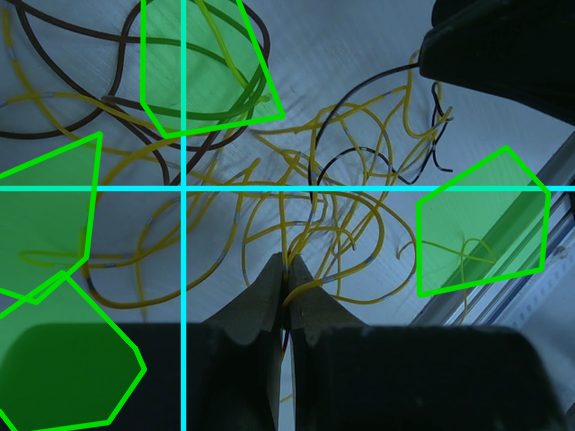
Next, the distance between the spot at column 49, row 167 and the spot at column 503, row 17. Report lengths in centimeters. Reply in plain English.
The Euclidean distance from the spot at column 49, row 167 to the spot at column 503, row 17 measures 13.7 cm.

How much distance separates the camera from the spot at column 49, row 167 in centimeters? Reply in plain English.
From the lens, the spot at column 49, row 167 is about 11.4 cm away.

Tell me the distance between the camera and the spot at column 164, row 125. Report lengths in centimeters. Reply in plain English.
From the lens, the spot at column 164, row 125 is about 12.3 cm away.

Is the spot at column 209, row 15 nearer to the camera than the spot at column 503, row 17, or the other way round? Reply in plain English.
Of the spot at column 503, row 17 and the spot at column 209, row 15, nearest the camera position is the spot at column 503, row 17.

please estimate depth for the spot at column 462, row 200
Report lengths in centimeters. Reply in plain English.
From where the picture was taken, the spot at column 462, row 200 is about 21.8 cm away.

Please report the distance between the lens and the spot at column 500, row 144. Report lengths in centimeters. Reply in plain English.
By my estimate, the spot at column 500, row 144 is 21.2 cm from the camera.

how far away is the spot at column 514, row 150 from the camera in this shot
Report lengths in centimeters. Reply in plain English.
The estimated depth of the spot at column 514, row 150 from the camera is 22.2 cm.

